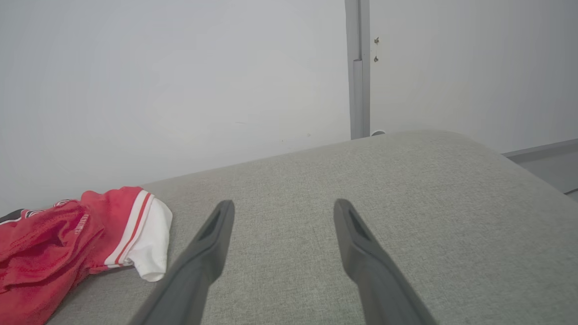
Find the real distance, not the image one, between the grey vertical post seen at (356, 61) and the pale wall seen at (160, 76). A rough figure will do.
Answer: 434 mm
Find the real distance, not the image one, between the surface at (286, 270) and the garment seen at (36, 264). A rough figure will do.
Answer: 224 mm
Find the real distance, not the image one, between the surface at (488, 206) and the surface at (300, 279). A rough figure will do.
Answer: 204 mm
Find the real distance, not the image one, between the surface at (457, 87) and the surface at (262, 57). A rough figure will do.
Answer: 520 mm
Find the real distance, not the image one, between the surface at (80, 190) and the surface at (437, 238). A rough figure will do.
Answer: 727 mm
Camera distance of the garment seen at (36, 264)? A rough figure will do.
Answer: 200 mm
